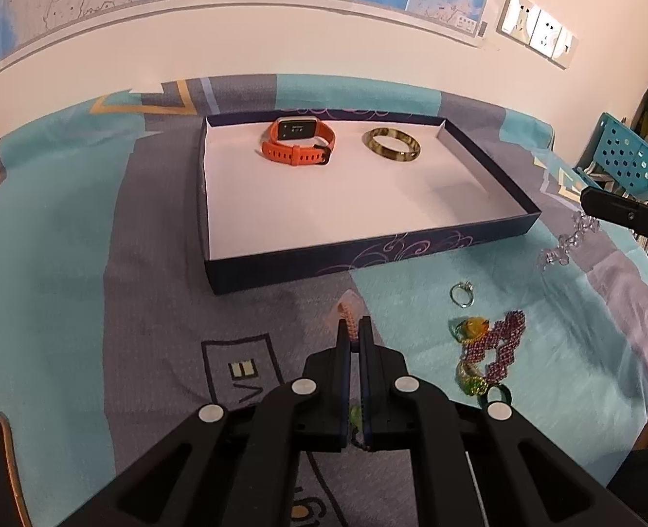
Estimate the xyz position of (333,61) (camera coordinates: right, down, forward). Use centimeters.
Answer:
(0.6, -26.2, 32.6)

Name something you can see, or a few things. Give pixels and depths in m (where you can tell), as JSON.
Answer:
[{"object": "crystal bracelet", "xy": [568, 243]}, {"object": "orange watch", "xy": [300, 143]}, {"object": "dark blue box", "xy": [371, 251], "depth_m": 0.188}, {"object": "dark green ring", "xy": [503, 391]}, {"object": "yellow charm ring", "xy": [473, 329]}, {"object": "pink woven band", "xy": [348, 314]}]

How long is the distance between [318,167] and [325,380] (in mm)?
218

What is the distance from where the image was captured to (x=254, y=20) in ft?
0.838

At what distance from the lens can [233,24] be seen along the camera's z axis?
0.252m

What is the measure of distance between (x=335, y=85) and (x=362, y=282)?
282 mm

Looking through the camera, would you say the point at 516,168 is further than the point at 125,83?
Yes

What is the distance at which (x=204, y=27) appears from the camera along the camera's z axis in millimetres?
243

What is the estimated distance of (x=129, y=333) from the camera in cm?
14.6

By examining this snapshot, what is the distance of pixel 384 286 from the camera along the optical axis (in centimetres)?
19.6

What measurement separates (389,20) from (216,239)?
1.152 ft

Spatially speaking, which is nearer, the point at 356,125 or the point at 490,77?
the point at 356,125

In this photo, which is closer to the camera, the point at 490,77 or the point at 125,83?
the point at 125,83

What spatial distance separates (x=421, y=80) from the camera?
37.4cm

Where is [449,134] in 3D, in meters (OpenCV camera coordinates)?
(0.160, -0.166, 0.336)

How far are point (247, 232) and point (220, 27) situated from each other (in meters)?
0.261

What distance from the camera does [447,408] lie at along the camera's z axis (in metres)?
0.066

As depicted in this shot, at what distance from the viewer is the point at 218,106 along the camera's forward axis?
0.312 m
